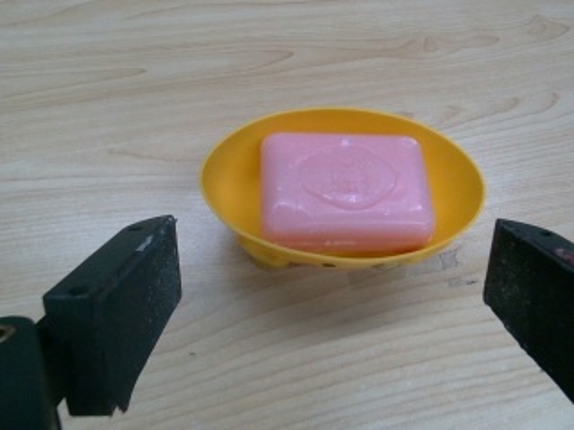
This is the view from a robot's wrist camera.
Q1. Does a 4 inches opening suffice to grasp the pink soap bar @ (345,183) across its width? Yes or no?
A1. Yes.

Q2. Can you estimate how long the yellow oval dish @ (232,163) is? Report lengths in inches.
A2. 5.0 inches.

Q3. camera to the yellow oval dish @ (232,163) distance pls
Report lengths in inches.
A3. 7.1 inches.

